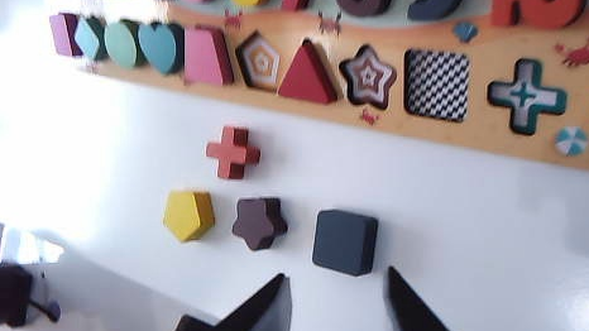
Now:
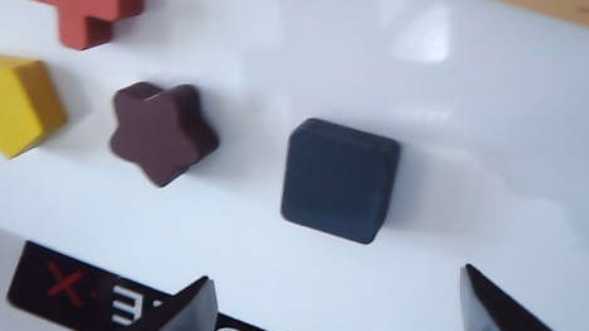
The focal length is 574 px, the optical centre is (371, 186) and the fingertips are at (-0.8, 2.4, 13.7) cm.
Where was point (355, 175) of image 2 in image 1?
[349, 232]
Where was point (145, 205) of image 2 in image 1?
[245, 267]
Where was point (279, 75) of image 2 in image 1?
[317, 187]
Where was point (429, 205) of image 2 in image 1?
[392, 253]
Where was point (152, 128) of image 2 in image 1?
[253, 217]
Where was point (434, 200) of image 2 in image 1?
[396, 251]
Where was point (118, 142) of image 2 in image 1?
[236, 227]
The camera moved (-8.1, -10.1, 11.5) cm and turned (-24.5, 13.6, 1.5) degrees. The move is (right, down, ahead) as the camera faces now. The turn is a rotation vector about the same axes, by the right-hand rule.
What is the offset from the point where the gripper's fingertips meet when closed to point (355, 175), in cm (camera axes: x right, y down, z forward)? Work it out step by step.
In image 1: (349, 232)
Lens distortion: small
Without the rotation = (349, 232) rotated by (24.5, -13.6, -1.5) degrees = (198, -24)
Shift in y = -24 − 175 = -199 px
Pixels from centre = -24 − 186 = -210 px
Depth = (focal length × move down − pixels from centre × move ahead) ÷ shift = (574 × (-10.1) − (-210) × 11.5) ÷ (-199) = (-5797.4 − (-2415)) ÷ (-199) = -3382.4 ÷ (-199) = 17.0 cm
Right of the camera = (x − centre x) × depth ÷ focal length = (355 − 371) × 17.0 ÷ 574 = -0.5 cm
Down from the camera = (y − centre y) × depth ÷ focal length = (175 − 186) × 17.0 ÷ 574 = -0.3 cm
Offset = (right, down, depth) − fingertips = (-0.5, -0.3, 17.0) − (-0.8, 2.4, 13.7) = (0.3, -2.7, 3.3) cm
Is that point where the fingertips would close? no
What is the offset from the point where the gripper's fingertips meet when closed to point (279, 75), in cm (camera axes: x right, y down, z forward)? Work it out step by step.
In image 1: (317, 187)
Lens distortion: small
Without the rotation = (317, 187) rotated by (24.5, -13.6, -1.5) degrees = (155, -80)
Shift in y = -80 − 75 = -155 px
Pixels from centre = -80 − 186 = -266 px
Depth = (focal length × move down − pixels from centre × move ahead) ÷ shift = (574 × (-10.1) − (-266) × 11.5) ÷ (-155) = (-5797.4 − (-3059)) ÷ (-155) = -2738.4 ÷ (-155) = 17.7 cm
Right of the camera = (x − centre x) × depth ÷ focal length = (279 − 371) × 17.7 ÷ 574 = -2.8 cm
Down from the camera = (y − centre y) × depth ÷ focal length = (75 − 186) × 17.7 ÷ 574 = -3.4 cm
Offset = (right, down, depth) − fingertips = (-2.8, -3.4, 17.7) − (-0.8, 2.4, 13.7) = (-2.0, -5.8, 4.0) cm
Is that point where the fingertips would close? no
